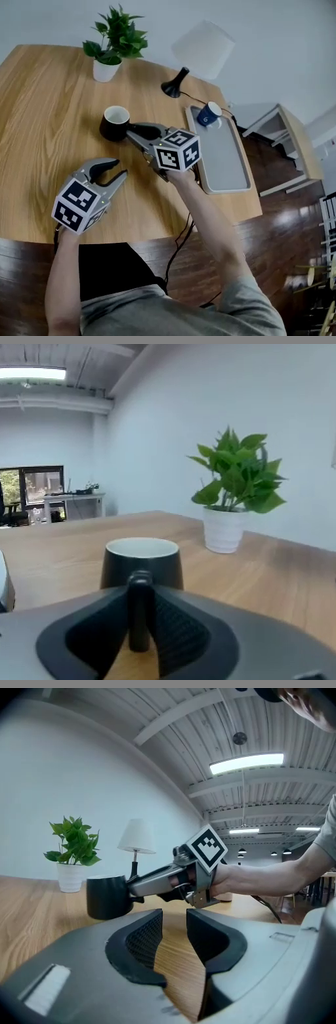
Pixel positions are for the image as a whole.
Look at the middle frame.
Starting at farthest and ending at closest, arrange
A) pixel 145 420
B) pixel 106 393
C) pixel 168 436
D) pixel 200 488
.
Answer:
pixel 106 393 → pixel 145 420 → pixel 168 436 → pixel 200 488

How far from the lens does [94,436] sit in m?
2.60

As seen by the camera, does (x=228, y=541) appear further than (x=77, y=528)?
No

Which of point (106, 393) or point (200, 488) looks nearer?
point (200, 488)

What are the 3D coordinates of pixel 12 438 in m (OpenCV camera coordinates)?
(-2.802, -1.411, 1.744)

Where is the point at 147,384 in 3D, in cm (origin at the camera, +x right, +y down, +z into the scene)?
(-19.4, -159.2, 156.2)

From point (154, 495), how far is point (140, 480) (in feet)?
1.13

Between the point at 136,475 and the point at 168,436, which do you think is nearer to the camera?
the point at 168,436

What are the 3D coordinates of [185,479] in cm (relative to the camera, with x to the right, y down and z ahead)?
(15.8, -28.6, 133.3)

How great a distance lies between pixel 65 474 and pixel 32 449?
83.6 centimetres

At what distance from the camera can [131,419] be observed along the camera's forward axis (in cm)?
190.4

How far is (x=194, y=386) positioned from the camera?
110.3 centimetres

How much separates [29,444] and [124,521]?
3063 millimetres

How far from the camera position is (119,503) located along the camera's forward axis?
2400mm

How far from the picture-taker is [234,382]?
0.87 m

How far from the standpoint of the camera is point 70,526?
0.48 metres

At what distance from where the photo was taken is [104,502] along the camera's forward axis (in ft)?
8.26

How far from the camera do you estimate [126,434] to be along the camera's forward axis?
2.05m

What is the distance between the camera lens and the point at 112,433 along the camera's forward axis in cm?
243.6

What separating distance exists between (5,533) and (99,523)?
35.0cm

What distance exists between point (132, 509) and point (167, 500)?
75.2cm

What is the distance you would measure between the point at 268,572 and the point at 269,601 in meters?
0.09

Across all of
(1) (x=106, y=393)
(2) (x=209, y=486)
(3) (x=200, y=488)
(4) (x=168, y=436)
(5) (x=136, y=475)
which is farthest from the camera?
(1) (x=106, y=393)
